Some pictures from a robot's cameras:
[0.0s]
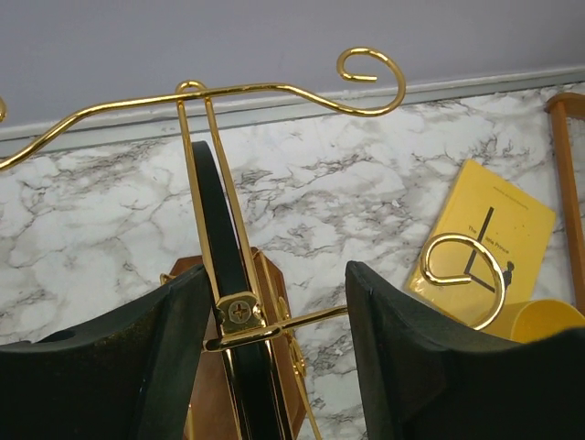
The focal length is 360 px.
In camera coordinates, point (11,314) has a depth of 36.7 centimetres.
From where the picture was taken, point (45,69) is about 36.7 centimetres away.
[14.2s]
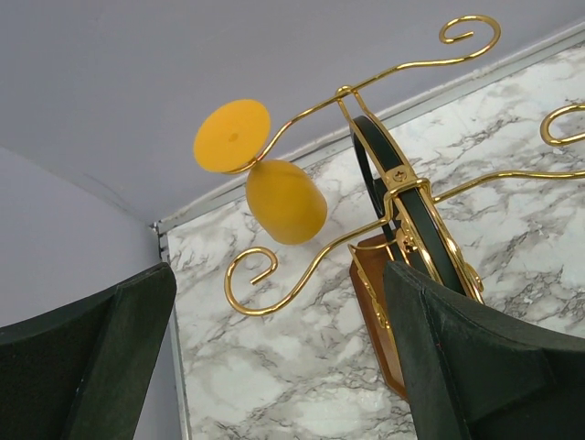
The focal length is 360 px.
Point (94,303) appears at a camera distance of 9.6 centimetres.
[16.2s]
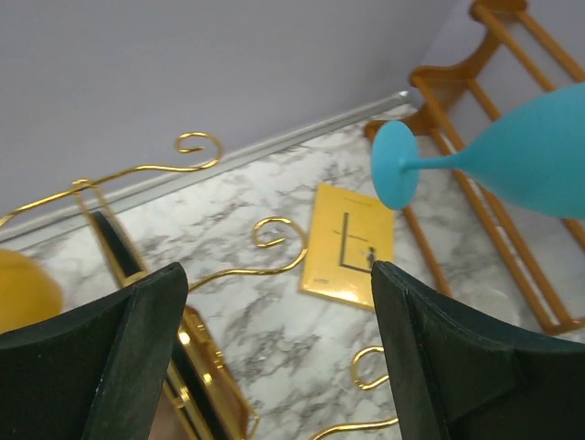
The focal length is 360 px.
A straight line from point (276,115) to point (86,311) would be 63.0 centimetres long.
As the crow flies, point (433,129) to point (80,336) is 84.2 centimetres.
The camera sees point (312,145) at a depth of 73.4 centimetres.
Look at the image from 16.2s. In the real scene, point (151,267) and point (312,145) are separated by 39.4 centimetres, point to point.
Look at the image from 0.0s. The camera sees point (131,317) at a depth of 8.7 centimetres.
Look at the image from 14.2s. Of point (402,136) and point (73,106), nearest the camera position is point (73,106).
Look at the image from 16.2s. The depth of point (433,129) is 80.2 centimetres.
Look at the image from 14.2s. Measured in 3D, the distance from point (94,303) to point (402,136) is 53.2 centimetres.
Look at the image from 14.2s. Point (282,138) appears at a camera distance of 58.6 centimetres.
